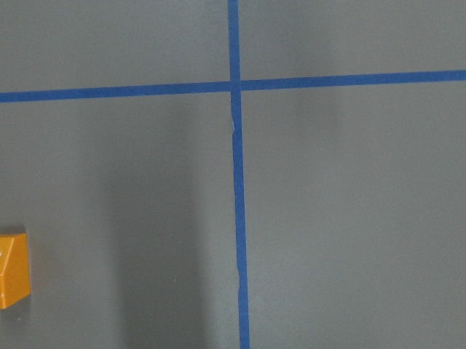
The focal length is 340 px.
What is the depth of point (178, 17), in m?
0.33
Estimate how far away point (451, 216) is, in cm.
32.7
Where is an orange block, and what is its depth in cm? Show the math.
Position in the image: (15, 285)
Edge pixels: (15, 234), (15, 302)
Size in the image = 302 − 234 = 68 px
True size ≈ 6.5 cm
Distance = focal length × true size / size in the image = 340 × 6.5 / 68 = 32.5 cm
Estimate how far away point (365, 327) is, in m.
0.34
